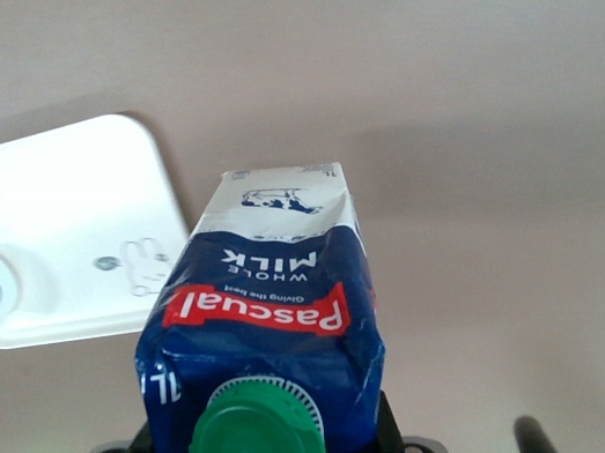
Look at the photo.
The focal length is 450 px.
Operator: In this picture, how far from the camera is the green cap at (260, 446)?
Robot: Approximately 4.2 in.
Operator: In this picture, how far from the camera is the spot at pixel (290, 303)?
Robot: Approximately 5.5 in.
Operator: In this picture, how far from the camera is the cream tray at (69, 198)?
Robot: Approximately 17.3 in.
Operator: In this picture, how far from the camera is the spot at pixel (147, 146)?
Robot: Approximately 15.9 in.
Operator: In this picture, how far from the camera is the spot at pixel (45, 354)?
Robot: Approximately 20.8 in.
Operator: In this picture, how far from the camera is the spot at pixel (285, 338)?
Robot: Approximately 4.8 in.
